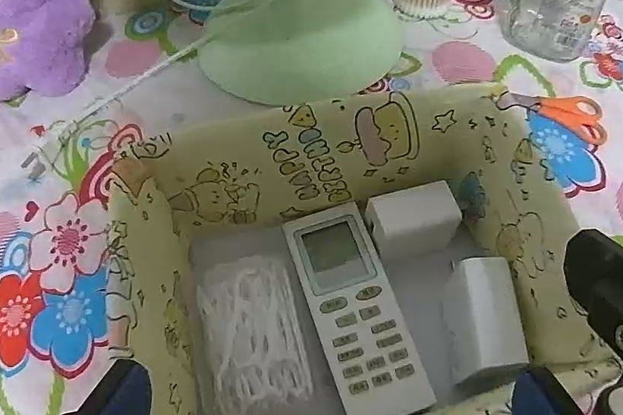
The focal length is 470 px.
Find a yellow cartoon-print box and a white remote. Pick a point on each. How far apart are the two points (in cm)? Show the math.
Yellow cartoon-print box: pixel (269, 168), depth ~ 22.8 cm
White remote: pixel (383, 384), depth ~ 21.8 cm
Gap in the image plane ~ 11.9 cm
Depth gap = 22.8 - 21.8 = 1.0 cm
Distance = sqrt(gap in the image plane**2 + depth gap**2) = sqrt(11.9**2 + 1.0**2) = 11.9 cm
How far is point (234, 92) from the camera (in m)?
0.34
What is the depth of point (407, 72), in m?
0.36
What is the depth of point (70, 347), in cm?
25.4
